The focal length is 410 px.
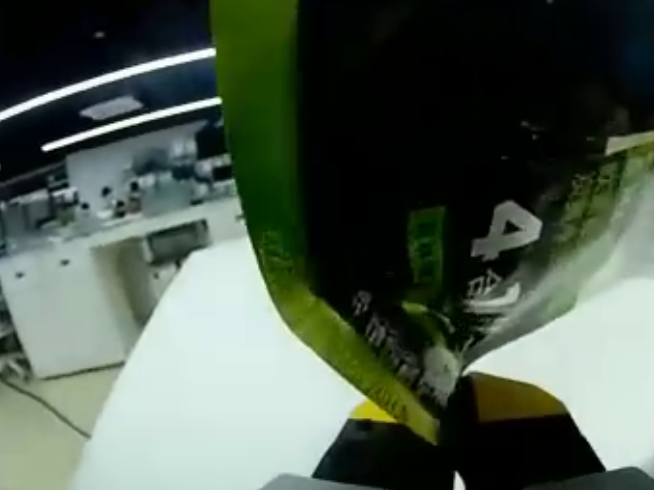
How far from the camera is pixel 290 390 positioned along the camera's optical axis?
0.276 meters

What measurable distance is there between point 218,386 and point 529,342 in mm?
232

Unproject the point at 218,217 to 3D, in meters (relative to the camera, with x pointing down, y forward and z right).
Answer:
(-0.140, 2.276, -0.621)

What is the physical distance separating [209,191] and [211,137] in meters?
0.654

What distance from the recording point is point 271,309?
0.455 meters

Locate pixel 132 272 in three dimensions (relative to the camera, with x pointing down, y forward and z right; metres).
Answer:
(0.229, 2.639, -1.385)

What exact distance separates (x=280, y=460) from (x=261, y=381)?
0.322ft

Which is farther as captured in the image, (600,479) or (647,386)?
(647,386)

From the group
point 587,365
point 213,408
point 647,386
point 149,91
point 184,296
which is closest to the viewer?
point 647,386

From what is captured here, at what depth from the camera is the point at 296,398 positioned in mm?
264

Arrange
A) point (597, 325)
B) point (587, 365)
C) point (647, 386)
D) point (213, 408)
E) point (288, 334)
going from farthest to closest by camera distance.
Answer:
point (288, 334), point (213, 408), point (597, 325), point (587, 365), point (647, 386)

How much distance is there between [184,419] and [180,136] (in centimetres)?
531.1

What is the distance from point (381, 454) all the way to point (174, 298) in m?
0.577

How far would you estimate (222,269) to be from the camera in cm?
71.7

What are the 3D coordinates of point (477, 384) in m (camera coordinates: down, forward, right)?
(0.036, 0.094, 0.036)

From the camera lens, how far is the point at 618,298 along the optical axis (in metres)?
0.249

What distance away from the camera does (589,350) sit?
0.207 metres

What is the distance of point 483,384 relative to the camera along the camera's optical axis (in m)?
0.093

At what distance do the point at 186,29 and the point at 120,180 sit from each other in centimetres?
238.3

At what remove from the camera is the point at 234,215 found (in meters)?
2.259

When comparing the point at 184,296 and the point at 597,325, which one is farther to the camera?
the point at 184,296

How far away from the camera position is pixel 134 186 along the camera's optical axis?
5263 mm
